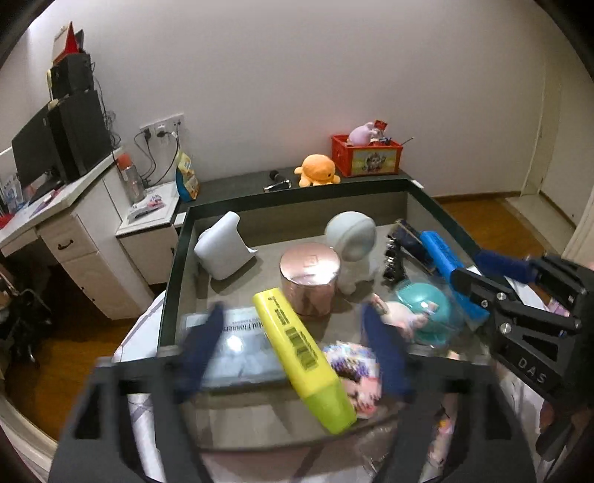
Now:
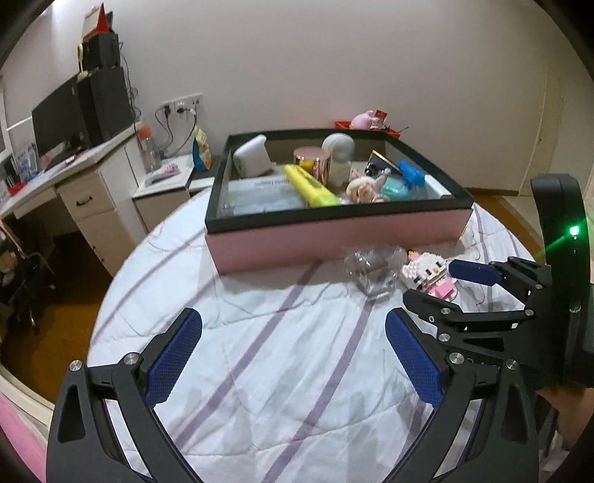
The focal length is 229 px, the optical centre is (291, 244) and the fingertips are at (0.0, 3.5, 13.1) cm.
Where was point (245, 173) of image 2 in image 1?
[212, 275]
